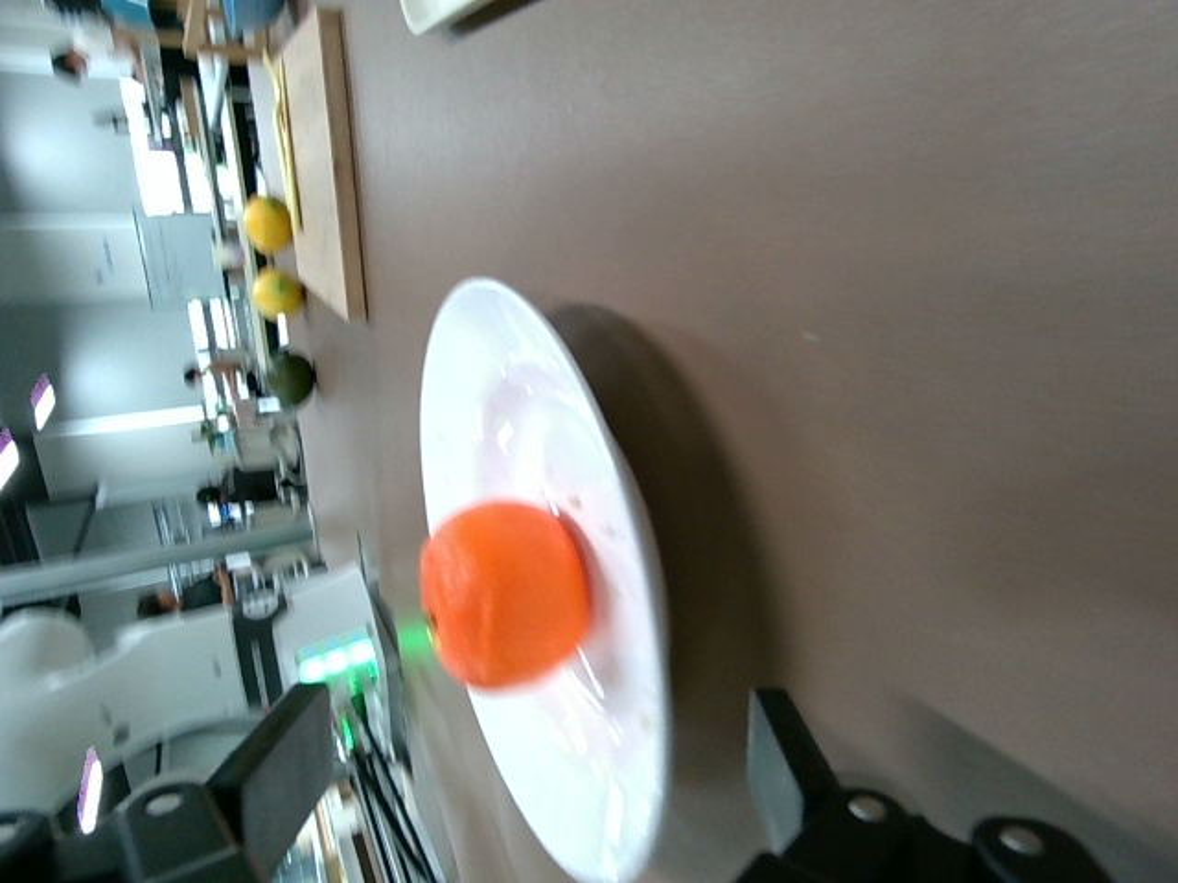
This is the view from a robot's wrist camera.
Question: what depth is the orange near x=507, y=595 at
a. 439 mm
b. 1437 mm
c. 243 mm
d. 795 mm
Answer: c. 243 mm

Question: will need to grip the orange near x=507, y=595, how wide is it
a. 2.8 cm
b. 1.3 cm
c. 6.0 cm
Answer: c. 6.0 cm

